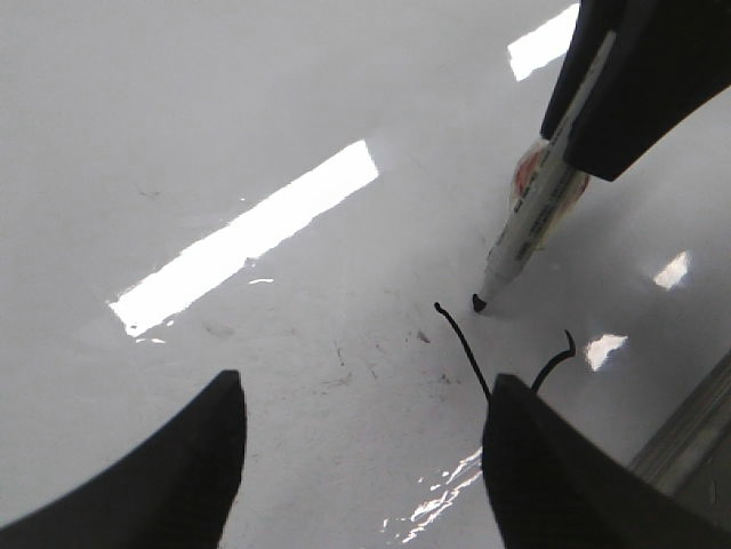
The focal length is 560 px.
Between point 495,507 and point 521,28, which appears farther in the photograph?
point 521,28

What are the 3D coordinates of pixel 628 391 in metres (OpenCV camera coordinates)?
(0.113, 0.060, 0.245)

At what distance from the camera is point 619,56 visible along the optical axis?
0.174 meters

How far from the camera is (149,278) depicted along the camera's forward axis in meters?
0.234

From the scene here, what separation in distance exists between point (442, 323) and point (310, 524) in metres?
0.095

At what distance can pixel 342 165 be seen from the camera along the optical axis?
0.901 ft

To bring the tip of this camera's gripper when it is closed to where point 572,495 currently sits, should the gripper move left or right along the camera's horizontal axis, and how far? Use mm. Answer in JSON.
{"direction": "right", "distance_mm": 27}

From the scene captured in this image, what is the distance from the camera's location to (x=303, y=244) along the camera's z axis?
0.252 metres

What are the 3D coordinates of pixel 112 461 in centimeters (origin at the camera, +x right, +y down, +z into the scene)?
(-9.0, 7.4, 20.2)

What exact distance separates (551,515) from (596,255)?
214mm

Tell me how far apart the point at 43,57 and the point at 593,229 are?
281 millimetres

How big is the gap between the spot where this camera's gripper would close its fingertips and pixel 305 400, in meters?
0.110

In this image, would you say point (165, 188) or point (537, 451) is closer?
point (537, 451)

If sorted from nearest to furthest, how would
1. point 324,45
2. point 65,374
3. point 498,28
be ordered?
point 65,374, point 324,45, point 498,28

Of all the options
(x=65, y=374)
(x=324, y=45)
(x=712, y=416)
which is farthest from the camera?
(x=324, y=45)

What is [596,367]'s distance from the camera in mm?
247

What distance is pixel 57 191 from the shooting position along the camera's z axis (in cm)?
24.5

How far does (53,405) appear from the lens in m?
0.207

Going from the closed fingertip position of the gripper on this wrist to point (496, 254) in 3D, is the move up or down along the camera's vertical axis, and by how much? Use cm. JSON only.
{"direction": "up", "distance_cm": 3.2}

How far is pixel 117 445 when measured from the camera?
0.204 meters

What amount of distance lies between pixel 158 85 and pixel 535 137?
19.5cm

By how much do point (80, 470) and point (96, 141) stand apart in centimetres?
14.2

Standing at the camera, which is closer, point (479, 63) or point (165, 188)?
point (165, 188)

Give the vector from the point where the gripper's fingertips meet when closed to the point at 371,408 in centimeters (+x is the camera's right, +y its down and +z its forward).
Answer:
(0.3, 2.9, 10.7)

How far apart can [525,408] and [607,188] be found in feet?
0.752

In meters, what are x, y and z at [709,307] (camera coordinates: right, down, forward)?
(0.164, 0.026, 0.272)

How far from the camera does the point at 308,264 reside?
248 millimetres
